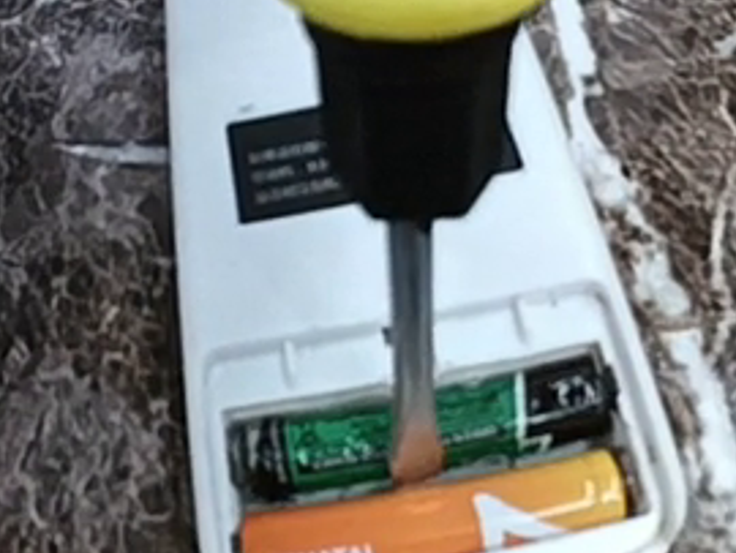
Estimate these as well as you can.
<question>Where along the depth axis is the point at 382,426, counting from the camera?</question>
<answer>106mm</answer>
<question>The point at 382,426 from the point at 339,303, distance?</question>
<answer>15mm</answer>
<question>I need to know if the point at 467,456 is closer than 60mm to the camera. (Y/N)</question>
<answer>N</answer>
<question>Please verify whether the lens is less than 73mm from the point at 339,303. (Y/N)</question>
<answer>N</answer>
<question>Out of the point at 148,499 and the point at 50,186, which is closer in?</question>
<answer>the point at 148,499</answer>
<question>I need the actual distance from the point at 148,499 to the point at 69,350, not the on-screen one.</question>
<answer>26mm</answer>
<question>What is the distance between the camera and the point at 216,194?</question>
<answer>118mm</answer>
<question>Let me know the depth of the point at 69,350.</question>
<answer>129mm</answer>
